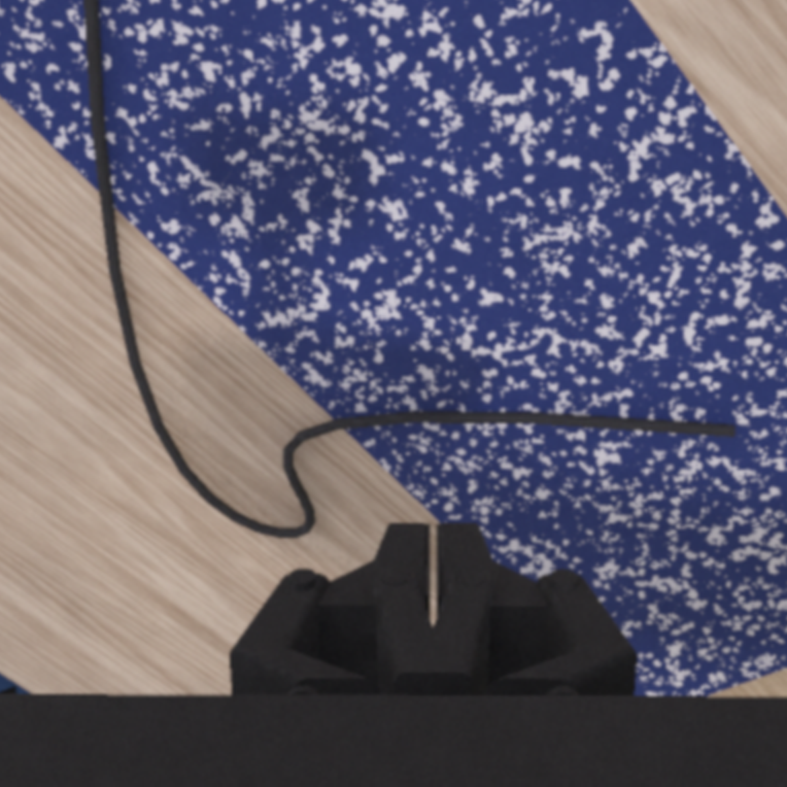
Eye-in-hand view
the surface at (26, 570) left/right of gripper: left
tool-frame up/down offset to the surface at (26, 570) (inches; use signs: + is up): -8
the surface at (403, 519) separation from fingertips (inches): 12
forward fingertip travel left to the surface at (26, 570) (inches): 13
